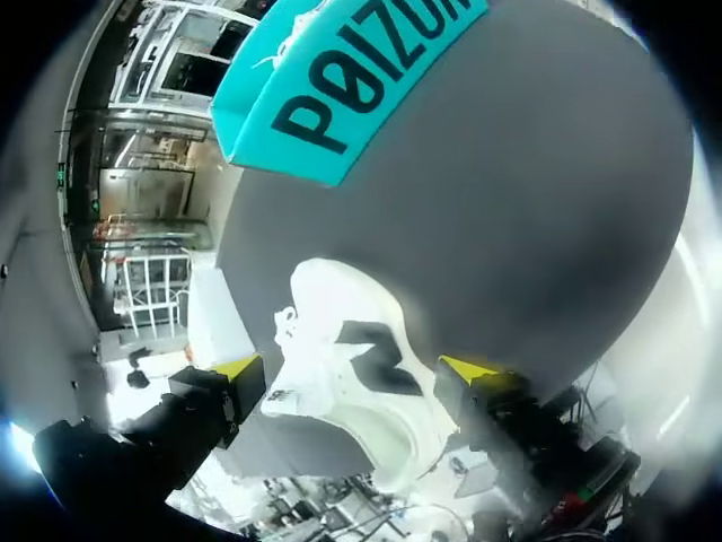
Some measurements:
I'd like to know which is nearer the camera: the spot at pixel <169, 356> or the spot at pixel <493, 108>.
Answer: The spot at pixel <493, 108>
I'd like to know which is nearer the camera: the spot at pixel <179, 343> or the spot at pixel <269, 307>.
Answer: The spot at pixel <269, 307>
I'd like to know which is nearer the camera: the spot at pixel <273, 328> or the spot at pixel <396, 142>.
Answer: The spot at pixel <396, 142>
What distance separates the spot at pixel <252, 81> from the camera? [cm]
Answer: 32 centimetres
